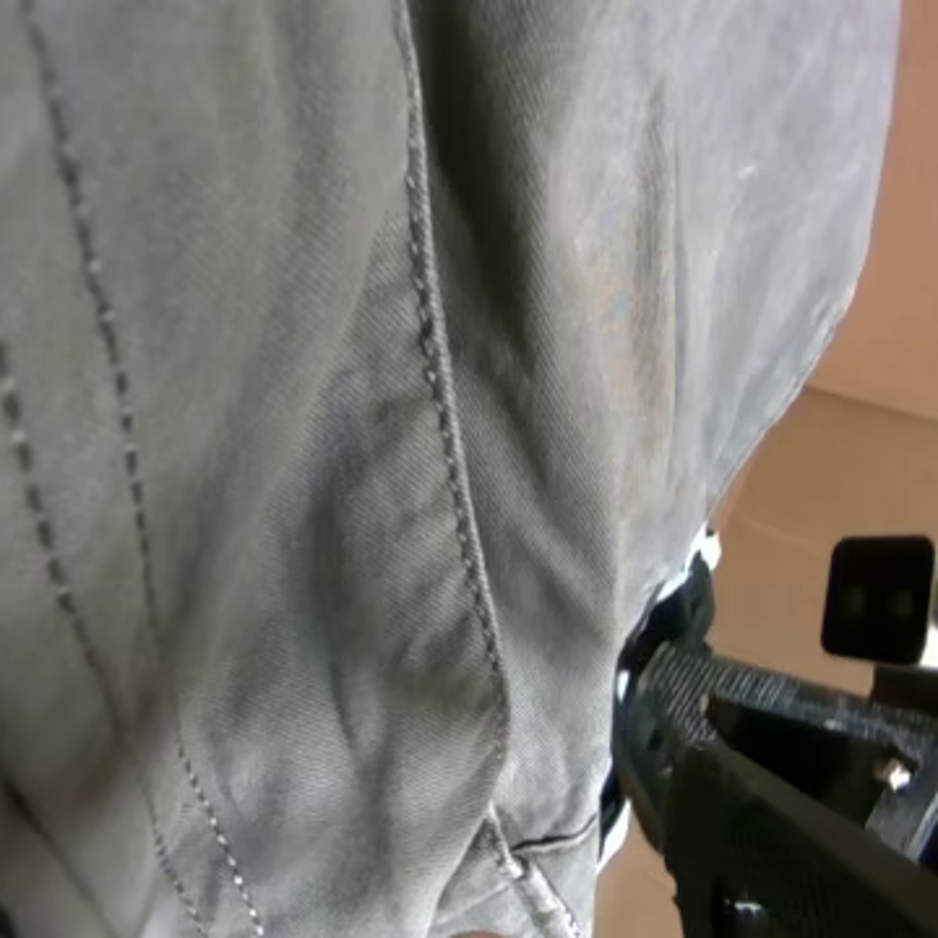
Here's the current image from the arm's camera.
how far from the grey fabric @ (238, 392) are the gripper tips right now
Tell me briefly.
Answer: That's about 4.4 centimetres.
